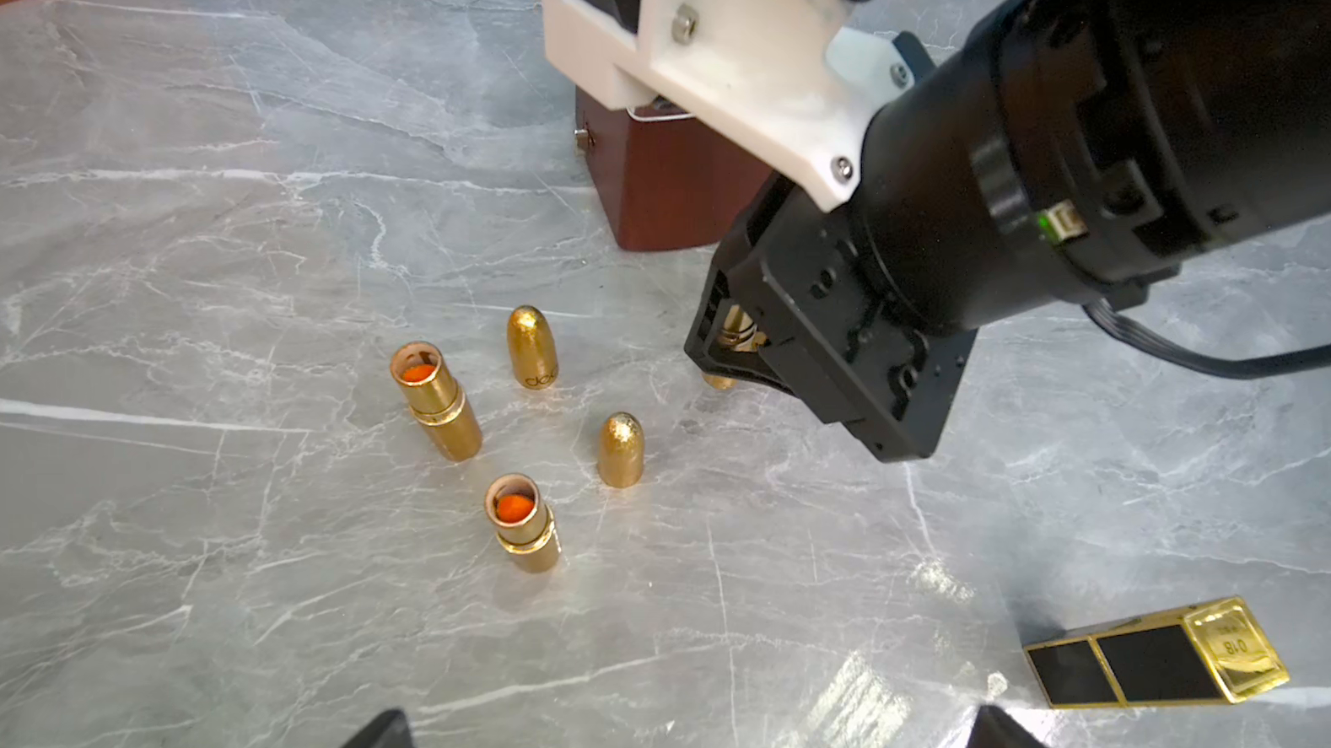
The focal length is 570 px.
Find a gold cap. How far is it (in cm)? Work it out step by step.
Position in the image: (535, 361)
Edge pixels: (522, 305), (540, 388)
Apparent span = √((540 − 522)² + (388 − 305)²) = 85 px
Physical span ≈ 3.7 cm
Depth = focal length × physical span ÷ apparent span = 570 × 3.7 ÷ 85 = 24.8 cm
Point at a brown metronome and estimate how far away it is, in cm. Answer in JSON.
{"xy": [675, 179], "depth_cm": 26.1}
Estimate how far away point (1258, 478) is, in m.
0.28
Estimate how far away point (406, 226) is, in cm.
28.2
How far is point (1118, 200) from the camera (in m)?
0.10
